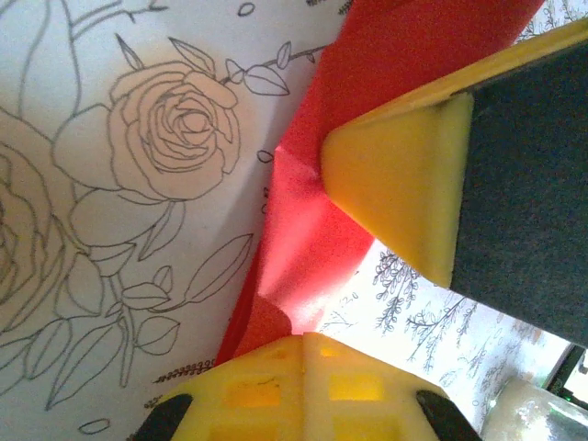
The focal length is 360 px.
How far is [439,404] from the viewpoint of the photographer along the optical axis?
0.193 ft

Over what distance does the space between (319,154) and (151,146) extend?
4.0 centimetres

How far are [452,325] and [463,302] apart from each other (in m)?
0.013

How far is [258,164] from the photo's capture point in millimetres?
82

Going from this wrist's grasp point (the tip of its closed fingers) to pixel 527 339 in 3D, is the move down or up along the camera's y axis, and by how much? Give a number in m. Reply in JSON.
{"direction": "down", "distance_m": 0.057}

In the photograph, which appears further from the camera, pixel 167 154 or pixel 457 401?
pixel 457 401

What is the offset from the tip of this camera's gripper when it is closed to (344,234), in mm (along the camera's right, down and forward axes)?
(12, -30, 9)

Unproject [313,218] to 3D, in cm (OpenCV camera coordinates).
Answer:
(0.4, -0.1, 9.3)

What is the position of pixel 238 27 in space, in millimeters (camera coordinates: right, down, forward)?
(-12, -39, 71)

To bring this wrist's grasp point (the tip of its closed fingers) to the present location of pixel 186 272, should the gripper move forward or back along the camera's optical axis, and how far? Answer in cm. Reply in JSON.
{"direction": "back", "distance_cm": 1.7}

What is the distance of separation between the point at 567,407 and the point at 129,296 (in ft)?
0.992

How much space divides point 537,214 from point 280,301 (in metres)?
0.060

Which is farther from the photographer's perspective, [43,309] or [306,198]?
[306,198]

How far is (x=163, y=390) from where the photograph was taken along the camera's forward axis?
0.079 m

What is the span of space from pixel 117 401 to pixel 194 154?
5.3 centimetres

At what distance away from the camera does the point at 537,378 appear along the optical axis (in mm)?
332

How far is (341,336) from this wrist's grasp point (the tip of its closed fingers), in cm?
2.7

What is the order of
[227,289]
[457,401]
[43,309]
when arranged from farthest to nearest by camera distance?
[457,401], [227,289], [43,309]

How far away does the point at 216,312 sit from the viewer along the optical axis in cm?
8.3

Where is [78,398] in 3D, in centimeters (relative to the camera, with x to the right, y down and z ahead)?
(-4.2, 3.4, 6.8)

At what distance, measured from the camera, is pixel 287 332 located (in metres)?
0.095

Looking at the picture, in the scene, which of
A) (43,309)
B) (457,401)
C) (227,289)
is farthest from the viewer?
(457,401)

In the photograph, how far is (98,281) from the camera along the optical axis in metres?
0.065

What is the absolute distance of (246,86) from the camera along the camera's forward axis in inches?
2.97

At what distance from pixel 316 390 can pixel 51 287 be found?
49mm

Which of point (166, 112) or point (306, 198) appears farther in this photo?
point (306, 198)

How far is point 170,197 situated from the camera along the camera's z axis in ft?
0.231
